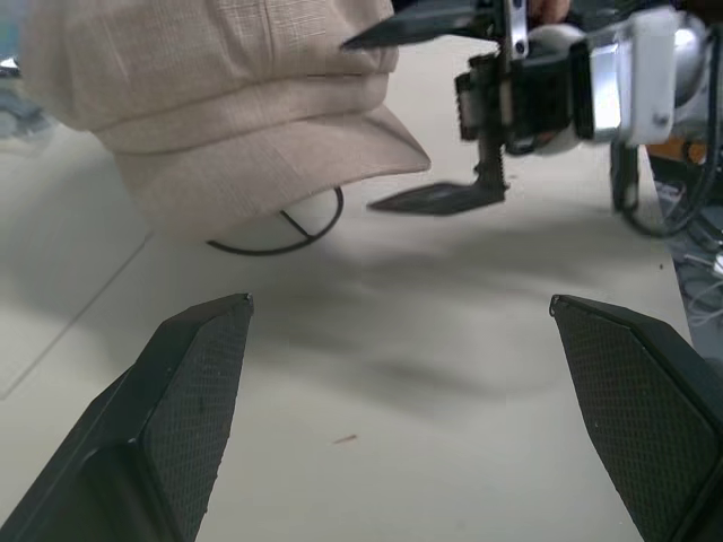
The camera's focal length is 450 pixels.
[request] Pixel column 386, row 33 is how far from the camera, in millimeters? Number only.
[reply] 200
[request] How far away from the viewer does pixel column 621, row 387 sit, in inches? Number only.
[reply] 3.0
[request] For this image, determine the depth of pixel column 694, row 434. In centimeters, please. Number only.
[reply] 5.9
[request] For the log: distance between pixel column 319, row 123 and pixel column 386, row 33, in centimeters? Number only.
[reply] 5.4
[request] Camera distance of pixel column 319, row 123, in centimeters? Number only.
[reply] 22.7
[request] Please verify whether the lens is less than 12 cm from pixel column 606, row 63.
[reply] No.
